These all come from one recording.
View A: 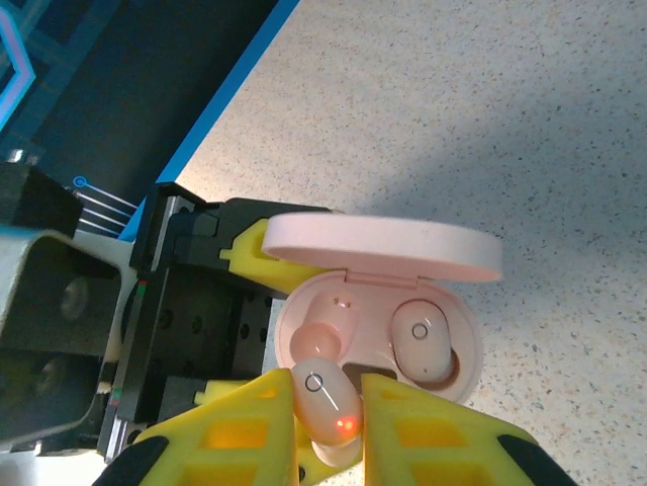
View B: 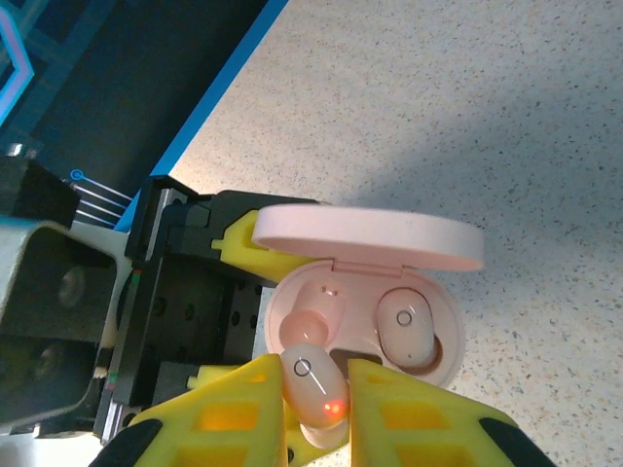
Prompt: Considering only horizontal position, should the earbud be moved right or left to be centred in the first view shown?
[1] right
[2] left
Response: 2

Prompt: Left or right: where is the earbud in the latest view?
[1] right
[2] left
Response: 1

